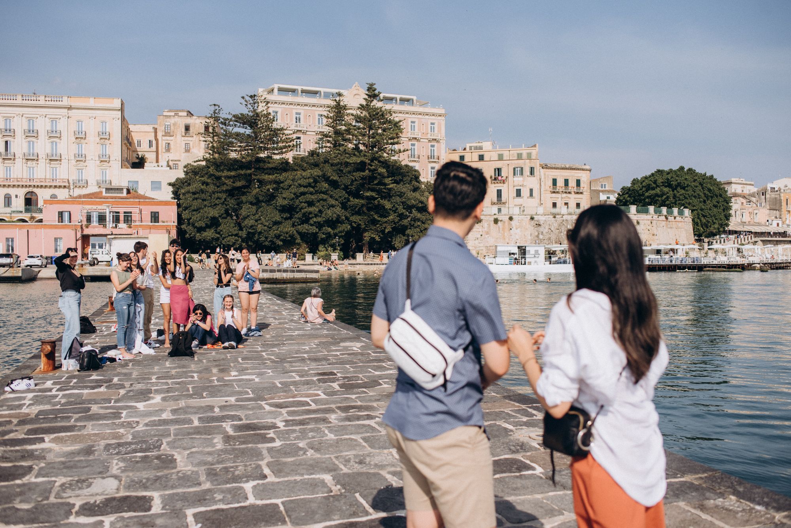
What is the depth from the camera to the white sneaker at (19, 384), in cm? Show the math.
Edges: (4, 388), (34, 381)
Physical size across the line of sight ~ 35.7 cm
Apparent size = sqrt((34 - 4)**2 + (388 - 381)**2) = 31 px
Focal length ~ 590 px
Depth = focal length * physical size / apparent size = 590 * 35.7 / 31 = 679.5 cm
